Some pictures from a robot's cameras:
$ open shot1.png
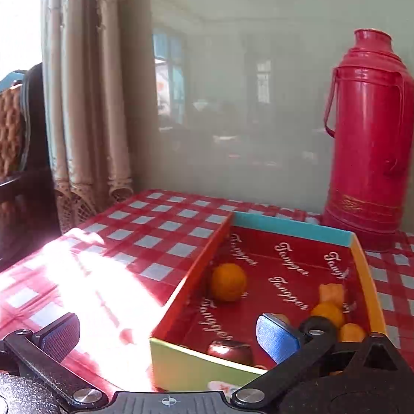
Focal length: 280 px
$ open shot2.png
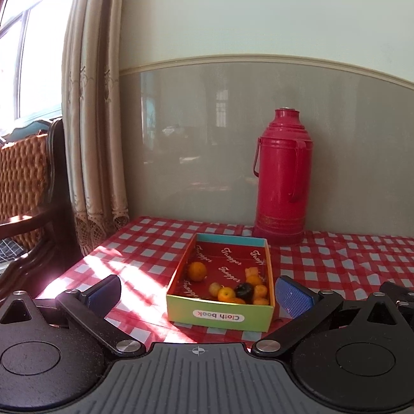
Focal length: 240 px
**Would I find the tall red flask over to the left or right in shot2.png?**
right

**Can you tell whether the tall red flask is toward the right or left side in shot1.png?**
right

